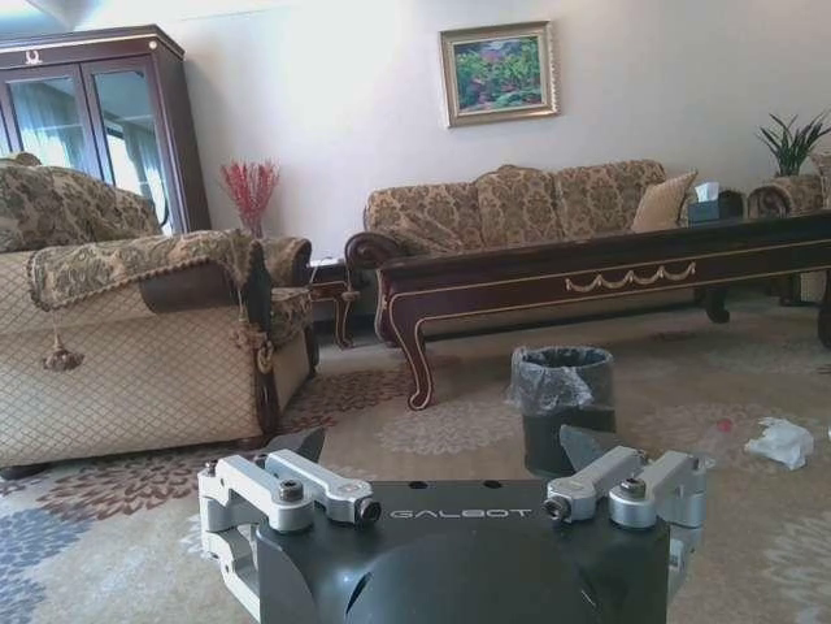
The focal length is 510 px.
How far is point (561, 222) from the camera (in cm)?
344.7
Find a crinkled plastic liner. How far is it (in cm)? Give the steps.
Location: (555, 380)
Edge pixels: (512, 382), (612, 382)
Apparent size = 612 - 512 = 100 px
Physical size ≈ 22.1 cm
Distance = focal length · physical size / apparent size = 510 · 22.1 / 100 = 112.7 cm
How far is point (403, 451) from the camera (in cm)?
143.0
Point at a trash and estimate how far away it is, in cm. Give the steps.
Location: (786, 442)
Edge pixels: (774, 460), (790, 422)
Apparent size = √((790 - 774)² + (460 - 422)²) = 41 px
Physical size ≈ 8.6 cm
Distance = focal length · physical size / apparent size = 510 · 8.6 / 41 = 107.0 cm
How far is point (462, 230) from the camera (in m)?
3.409
